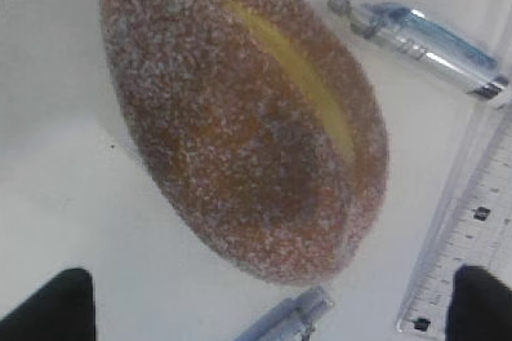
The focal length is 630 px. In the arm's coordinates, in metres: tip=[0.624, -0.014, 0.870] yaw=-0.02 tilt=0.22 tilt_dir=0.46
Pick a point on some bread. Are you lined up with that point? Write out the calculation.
Bread: pixel (235, 103)
Spot straight below the gripper: (243, 237)
Offset right in the image ≈ -0.002 m
Offset up in the image ≈ 0.034 m
Image right, in the arm's axes = (cos(yaw), sin(yaw)) = (cos(-0.02), sin(-0.02)) = (1.000, -0.020)
Image up, in the arm's axes = (-sin(yaw), cos(yaw)) = (0.020, 1.000)
Move = offset right × image right + offset up × image up = -0.002 × (1.000, -0.020) + 0.034 × (0.020, 1.000) = (-0.001, 0.034) m
New position = tip + move = (0.624, -0.014) + (-0.001, 0.034) = (0.623, 0.020) m
Distance to move = √((-0.001)² + 0.034²) = 0.034 m
Lined up (within 0.02 m)? 0.034 ≥ 0.02, so no
